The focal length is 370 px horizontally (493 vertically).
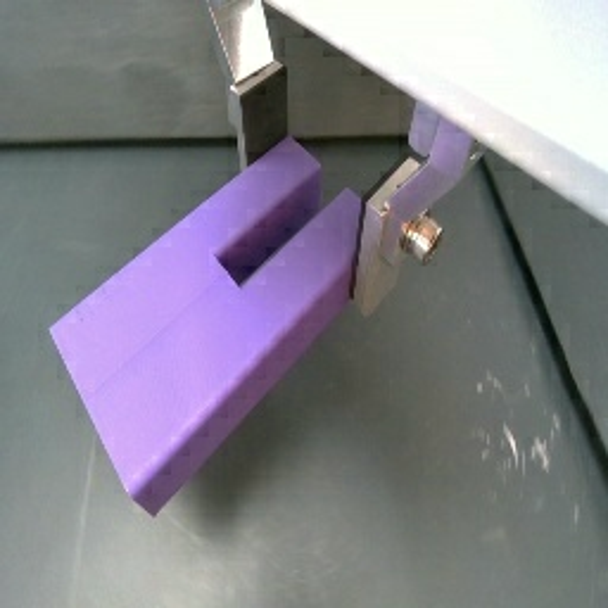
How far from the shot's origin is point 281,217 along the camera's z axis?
0.137m

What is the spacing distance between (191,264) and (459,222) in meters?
0.202

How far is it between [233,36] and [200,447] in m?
0.098

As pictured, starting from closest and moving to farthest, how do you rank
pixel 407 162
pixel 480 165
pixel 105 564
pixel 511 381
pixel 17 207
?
pixel 407 162 → pixel 105 564 → pixel 511 381 → pixel 17 207 → pixel 480 165

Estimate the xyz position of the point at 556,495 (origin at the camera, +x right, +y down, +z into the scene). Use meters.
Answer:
(0.127, 0.070, 0.180)

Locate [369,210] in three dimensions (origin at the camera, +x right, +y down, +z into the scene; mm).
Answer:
(20, -20, 104)

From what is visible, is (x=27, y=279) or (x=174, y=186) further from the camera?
(x=174, y=186)

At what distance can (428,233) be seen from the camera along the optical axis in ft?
0.342

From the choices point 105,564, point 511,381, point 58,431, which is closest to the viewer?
point 105,564

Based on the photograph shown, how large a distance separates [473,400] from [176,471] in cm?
16.2

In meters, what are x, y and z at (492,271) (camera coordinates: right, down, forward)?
(0.126, -0.016, 0.237)

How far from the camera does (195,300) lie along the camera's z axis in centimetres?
11.3

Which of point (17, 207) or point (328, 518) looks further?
point (17, 207)

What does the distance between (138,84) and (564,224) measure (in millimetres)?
282

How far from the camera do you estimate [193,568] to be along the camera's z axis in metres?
0.157

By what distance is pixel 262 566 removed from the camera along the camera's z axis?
0.159 meters

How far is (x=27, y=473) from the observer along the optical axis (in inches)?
6.67

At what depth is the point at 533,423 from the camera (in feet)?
0.639

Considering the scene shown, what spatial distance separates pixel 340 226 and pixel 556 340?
6.70 inches

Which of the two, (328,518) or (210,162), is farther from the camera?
(210,162)

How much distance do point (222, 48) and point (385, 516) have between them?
0.526 ft

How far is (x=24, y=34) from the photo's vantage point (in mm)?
240

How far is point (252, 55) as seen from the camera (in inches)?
5.00
